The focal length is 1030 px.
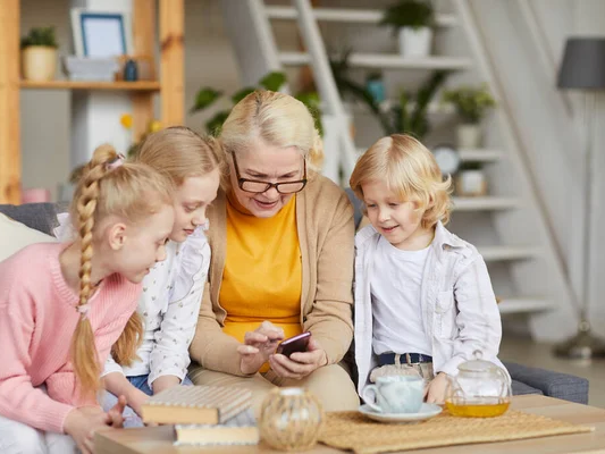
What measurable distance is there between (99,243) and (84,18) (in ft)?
9.19

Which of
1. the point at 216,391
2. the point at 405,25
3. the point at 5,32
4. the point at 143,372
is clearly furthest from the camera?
the point at 405,25

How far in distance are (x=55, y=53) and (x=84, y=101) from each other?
11.8 inches

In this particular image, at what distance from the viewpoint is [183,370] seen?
242 cm

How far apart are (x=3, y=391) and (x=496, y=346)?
1178 millimetres

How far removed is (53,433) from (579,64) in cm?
419

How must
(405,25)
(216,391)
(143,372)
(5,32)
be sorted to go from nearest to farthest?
(216,391) < (143,372) < (5,32) < (405,25)

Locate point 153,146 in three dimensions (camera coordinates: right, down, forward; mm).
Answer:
(-339, -182, 2349)

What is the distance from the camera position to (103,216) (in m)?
2.03

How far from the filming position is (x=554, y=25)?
6.16m

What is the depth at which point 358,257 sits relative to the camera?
2.68 metres

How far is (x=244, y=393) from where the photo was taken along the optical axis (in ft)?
6.17

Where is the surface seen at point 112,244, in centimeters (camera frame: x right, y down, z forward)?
(-37, 3, 201)

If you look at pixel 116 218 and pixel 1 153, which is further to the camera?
pixel 1 153

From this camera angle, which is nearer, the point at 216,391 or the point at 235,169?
the point at 216,391

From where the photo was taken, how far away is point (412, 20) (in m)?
6.21

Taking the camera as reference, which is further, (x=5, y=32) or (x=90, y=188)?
(x=5, y=32)

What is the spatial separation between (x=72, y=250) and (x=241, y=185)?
0.53 metres

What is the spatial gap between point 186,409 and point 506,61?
509cm

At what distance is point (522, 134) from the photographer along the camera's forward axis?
636cm

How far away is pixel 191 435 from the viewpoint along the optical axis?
1.75 meters

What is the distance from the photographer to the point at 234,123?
253 centimetres

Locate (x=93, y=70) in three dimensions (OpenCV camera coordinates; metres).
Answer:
(-0.94, -0.70, 4.65)
